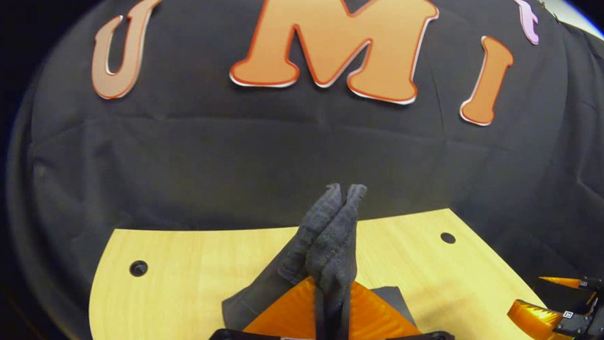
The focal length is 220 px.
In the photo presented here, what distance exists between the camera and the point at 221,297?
33.8 centimetres

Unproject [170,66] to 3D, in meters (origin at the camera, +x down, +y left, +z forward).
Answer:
(-0.201, 0.228, 0.285)

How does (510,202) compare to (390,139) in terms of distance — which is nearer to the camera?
(390,139)

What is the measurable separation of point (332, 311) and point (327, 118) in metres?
0.33

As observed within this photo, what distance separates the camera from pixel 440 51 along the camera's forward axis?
0.29 m

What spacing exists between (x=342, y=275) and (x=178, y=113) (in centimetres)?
37.5

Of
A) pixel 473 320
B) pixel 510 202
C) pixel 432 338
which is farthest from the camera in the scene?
pixel 510 202

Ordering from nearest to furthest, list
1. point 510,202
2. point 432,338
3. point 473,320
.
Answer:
point 432,338
point 473,320
point 510,202

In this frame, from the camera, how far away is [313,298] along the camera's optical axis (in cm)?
10.4

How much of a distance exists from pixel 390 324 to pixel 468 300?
459 millimetres

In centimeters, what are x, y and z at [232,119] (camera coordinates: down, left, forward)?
(-9.6, 11.8, 35.0)

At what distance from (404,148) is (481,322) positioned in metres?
0.47

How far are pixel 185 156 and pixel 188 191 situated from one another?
94mm

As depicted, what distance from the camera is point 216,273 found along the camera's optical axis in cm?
39.2

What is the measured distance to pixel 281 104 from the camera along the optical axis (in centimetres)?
34.3

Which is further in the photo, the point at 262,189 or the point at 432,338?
the point at 262,189

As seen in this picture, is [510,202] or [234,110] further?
[510,202]

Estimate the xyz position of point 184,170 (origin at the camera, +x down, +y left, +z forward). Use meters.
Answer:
(-0.005, 0.235, 0.395)

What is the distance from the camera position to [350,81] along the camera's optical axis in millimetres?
328

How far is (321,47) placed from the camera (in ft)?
0.95

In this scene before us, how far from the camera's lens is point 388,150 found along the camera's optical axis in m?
0.41

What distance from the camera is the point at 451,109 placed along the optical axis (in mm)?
357

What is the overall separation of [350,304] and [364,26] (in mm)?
384
